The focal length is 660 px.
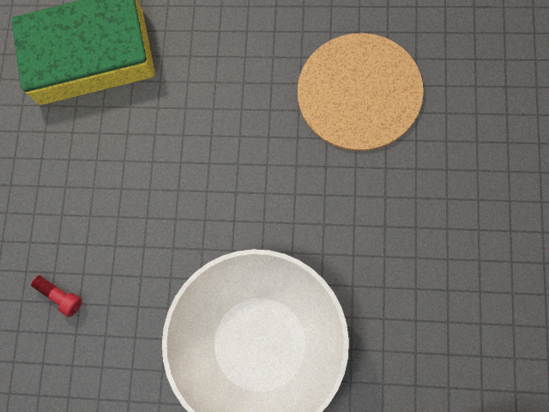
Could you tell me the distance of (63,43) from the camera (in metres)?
0.48

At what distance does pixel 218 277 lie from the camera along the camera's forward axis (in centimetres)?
44.2

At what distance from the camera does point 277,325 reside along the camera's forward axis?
452 mm

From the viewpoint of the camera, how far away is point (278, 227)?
0.47m

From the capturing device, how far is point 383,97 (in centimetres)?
48.5

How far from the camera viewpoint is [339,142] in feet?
1.57

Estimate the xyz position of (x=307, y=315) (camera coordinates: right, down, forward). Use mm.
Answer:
(22, 73, 447)

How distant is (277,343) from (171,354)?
0.07 m

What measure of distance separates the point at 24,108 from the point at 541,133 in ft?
1.26

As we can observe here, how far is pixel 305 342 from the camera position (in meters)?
0.45

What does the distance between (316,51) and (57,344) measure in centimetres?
28.2

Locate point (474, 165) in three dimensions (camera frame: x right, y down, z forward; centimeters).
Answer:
(14.2, -2.9, 47.3)

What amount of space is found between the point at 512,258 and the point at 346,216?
116 mm

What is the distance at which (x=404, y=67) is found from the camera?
48.9cm

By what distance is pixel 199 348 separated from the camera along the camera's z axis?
44.4cm

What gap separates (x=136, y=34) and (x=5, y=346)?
24.1 cm

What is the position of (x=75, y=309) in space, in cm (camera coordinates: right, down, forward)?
(-14.0, 7.3, 46.5)

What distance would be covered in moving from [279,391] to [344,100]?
211mm
